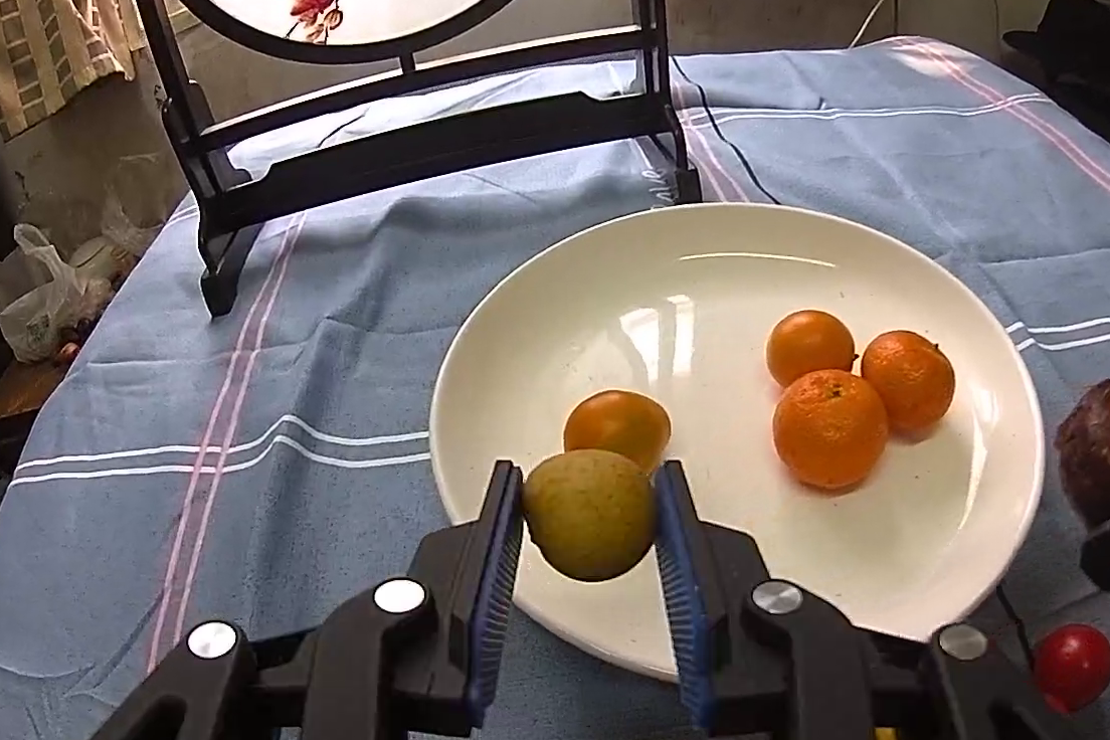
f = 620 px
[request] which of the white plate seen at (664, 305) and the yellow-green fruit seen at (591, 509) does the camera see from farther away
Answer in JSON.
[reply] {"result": "white plate"}
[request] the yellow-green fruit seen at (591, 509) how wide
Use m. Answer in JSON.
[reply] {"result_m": 0.023}
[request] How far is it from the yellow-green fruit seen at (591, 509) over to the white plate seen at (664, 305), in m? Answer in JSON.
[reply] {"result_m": 0.219}
